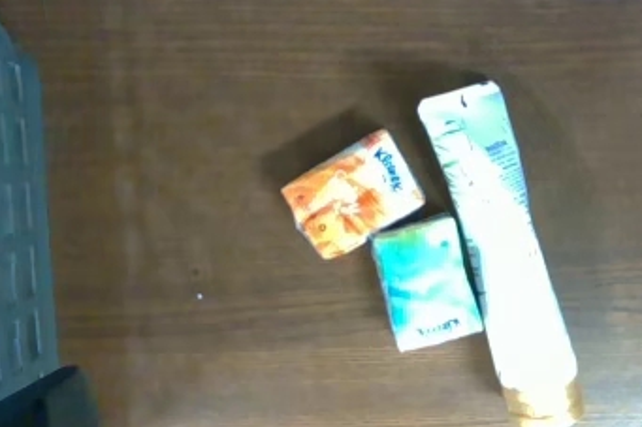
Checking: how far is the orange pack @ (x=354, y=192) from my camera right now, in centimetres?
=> 37.3 centimetres
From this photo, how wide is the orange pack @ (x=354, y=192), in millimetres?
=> 52 millimetres
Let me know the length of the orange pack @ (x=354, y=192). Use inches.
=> 2.9 inches
